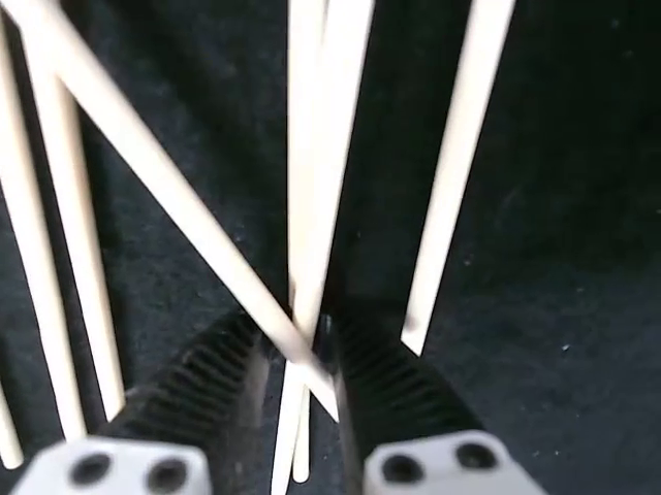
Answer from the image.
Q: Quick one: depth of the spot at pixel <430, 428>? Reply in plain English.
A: Seen from the camera, the spot at pixel <430, 428> lies at a depth of 8.3 centimetres.
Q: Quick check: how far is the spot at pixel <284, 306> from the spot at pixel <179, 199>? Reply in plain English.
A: The spot at pixel <284, 306> and the spot at pixel <179, 199> are 4.1 centimetres apart.
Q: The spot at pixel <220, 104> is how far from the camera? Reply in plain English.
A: From the lens, the spot at pixel <220, 104> is about 8.5 centimetres away.
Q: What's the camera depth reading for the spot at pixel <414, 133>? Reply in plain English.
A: The distance from the camera to the spot at pixel <414, 133> is 8.7 centimetres.
